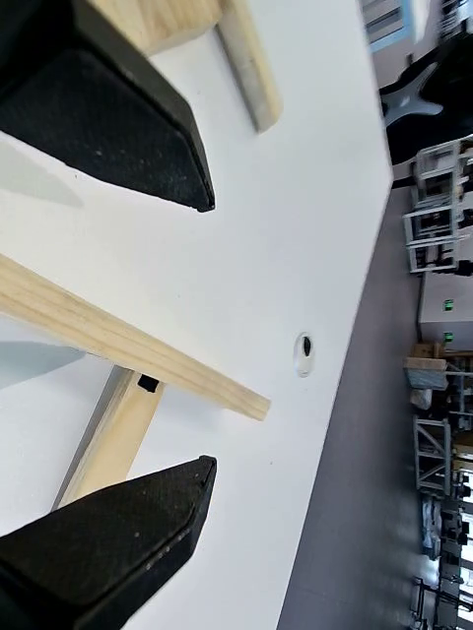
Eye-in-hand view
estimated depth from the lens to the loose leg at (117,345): 14.2 centimeters.
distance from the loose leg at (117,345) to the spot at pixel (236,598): 28.2 centimeters.
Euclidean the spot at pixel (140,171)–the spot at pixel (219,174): 20.5 centimeters.
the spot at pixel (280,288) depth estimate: 34.4 centimeters.
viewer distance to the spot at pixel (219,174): 26.1 centimeters.
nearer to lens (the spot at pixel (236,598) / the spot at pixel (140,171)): The spot at pixel (140,171).
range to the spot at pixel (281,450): 34.1 centimeters.
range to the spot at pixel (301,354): 38.0 centimeters.
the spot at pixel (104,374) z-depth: 18.2 centimeters.
